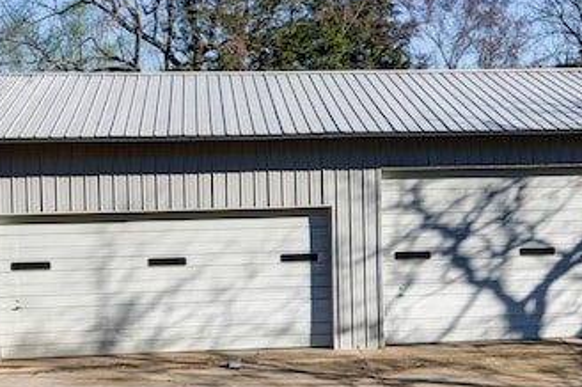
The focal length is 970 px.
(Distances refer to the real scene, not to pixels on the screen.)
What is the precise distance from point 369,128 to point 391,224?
1.33 meters

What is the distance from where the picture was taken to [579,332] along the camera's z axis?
13.1m

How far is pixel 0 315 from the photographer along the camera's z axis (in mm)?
12045

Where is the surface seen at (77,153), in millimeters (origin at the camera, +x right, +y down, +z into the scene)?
(-2690, -502, 12131)

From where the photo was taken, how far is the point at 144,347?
12333mm

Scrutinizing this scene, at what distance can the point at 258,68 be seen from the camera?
83.9 ft

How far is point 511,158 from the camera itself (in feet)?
42.1

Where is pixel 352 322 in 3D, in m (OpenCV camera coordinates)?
(0.79, 1.66, 12.51)

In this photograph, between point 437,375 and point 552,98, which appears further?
point 552,98

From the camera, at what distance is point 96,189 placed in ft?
39.9

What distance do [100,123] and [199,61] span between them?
13724 millimetres

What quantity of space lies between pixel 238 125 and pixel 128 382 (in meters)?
3.65

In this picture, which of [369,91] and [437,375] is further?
[369,91]

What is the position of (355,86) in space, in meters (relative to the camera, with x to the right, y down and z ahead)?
(0.98, -1.62, 14.81)

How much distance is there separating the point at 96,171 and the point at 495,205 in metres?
5.25

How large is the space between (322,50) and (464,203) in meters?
14.1

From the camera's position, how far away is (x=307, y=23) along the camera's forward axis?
2648cm

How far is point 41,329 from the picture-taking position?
12163 mm

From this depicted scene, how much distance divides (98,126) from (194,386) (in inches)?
147

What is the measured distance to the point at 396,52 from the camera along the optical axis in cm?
2902
